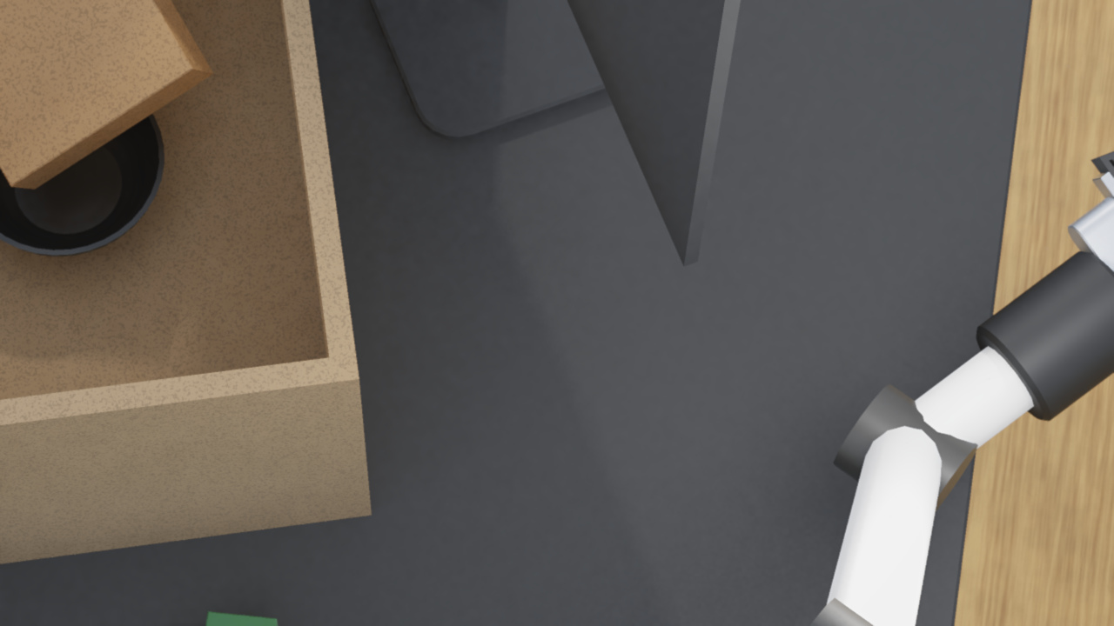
(1) Could you tell me how far apart point (x=937, y=533) and point (x=980, y=461) really are? A rough figure will do. Reply in plain English.
Solution: My estimate is 3 feet.
(2) Could you tell me how far apart point (x=197, y=476) and point (x=602, y=318) really are? A rough figure will do. Reply in plain English.
Solution: My estimate is 1 foot.
(3) Need depth of point (x=259, y=342) from the camera. A rough figure will do. Reply in plain English.
Solution: It's 6 feet away.
(4) How much distance separates the camera from point (x=197, y=476)? A rough figure will do. Reply in plain English.
Solution: About 6 feet from the camera.
(5) What's the depth to point (x=980, y=461)? A rough figure will do. Reply in plain English.
Solution: The camera is 10 feet from point (x=980, y=461).
(6) What depth would a depth sensor at the camera report for point (x=415, y=267)? A rough figure will do. Reply in plain English.
Solution: 6 feet from the camera.
(7) Depth of point (x=159, y=222) from the viewer? A rough figure will do. Reply in plain English.
Solution: Around 6 feet.
